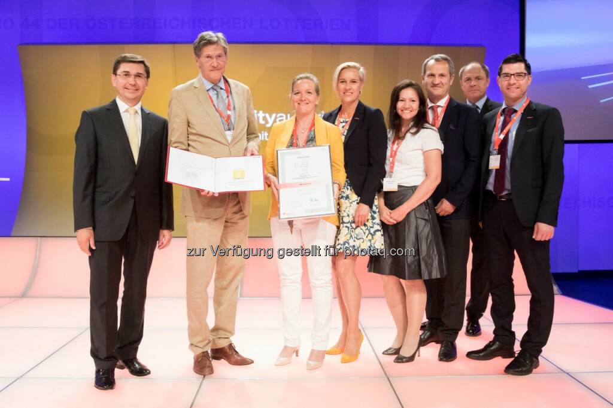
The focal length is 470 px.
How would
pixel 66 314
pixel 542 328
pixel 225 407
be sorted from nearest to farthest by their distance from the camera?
pixel 225 407
pixel 542 328
pixel 66 314

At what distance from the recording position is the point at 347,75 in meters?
3.05

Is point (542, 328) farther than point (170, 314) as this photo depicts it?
No

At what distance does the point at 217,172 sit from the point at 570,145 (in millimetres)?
5109

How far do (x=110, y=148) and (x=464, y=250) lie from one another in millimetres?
2394

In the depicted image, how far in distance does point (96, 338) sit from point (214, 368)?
2.53 ft

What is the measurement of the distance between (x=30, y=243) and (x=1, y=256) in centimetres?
31

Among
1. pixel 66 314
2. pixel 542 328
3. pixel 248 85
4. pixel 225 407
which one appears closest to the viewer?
pixel 225 407

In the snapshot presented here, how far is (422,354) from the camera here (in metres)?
3.38

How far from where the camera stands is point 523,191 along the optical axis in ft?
9.89

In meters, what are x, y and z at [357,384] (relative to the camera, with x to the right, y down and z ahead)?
(0.30, 1.09, 2.85)

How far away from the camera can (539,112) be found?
10.1 feet

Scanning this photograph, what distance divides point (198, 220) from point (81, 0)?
13.7 ft

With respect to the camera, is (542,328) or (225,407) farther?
(542,328)

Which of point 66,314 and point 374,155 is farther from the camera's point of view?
point 66,314

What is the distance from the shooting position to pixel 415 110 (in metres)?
3.10

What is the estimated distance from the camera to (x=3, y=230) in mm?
5742

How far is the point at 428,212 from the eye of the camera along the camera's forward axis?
122 inches

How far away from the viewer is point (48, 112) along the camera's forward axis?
5.52 m

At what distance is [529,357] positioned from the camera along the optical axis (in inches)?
119

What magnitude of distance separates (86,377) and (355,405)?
67.0 inches

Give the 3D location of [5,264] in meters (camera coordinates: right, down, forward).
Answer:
(-3.26, 0.66, 5.12)

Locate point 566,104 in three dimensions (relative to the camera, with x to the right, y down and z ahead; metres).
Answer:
(3.23, -1.24, 5.88)
